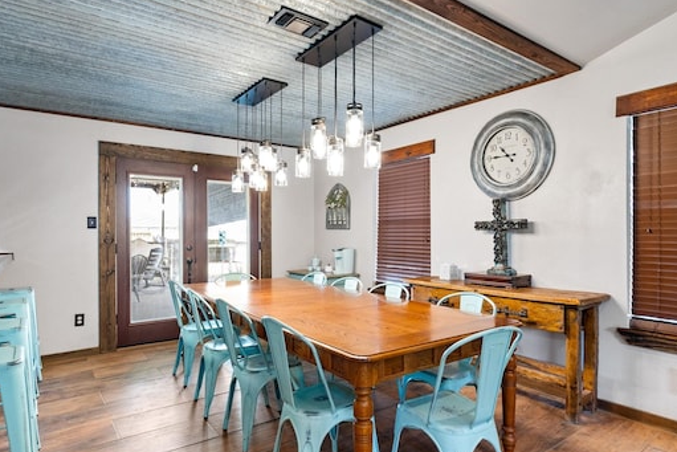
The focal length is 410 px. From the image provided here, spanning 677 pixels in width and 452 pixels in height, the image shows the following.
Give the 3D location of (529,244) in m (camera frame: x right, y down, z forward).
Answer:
(1.61, 0.16, 3.37)

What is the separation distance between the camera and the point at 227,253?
5252mm

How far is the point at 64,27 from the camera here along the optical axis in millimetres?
2451

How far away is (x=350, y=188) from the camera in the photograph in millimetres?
5246

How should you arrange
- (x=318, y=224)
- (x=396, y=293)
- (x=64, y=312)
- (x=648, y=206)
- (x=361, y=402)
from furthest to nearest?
1. (x=318, y=224)
2. (x=64, y=312)
3. (x=396, y=293)
4. (x=648, y=206)
5. (x=361, y=402)

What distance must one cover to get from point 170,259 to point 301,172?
2.69 meters

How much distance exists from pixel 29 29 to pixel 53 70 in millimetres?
689

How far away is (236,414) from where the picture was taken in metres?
2.88

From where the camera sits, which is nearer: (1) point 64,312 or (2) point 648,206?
(2) point 648,206

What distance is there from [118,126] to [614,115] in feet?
15.3

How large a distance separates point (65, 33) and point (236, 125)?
7.27 feet

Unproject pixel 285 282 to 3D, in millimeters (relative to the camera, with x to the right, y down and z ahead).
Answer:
(-510, 552, 3942)

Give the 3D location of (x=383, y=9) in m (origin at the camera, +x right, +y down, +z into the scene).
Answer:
(0.26, -1.22, 2.29)

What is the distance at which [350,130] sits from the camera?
2.35 metres

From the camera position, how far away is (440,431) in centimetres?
179

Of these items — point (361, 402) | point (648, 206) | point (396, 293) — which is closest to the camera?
point (361, 402)

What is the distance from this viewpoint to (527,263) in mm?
3378

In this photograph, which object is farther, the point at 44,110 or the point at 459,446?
the point at 44,110

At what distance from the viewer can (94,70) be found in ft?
10.2

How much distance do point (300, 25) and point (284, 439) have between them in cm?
253

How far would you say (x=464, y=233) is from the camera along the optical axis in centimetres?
388

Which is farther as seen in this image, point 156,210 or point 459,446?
point 156,210

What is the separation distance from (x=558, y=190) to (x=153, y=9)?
3.07 m
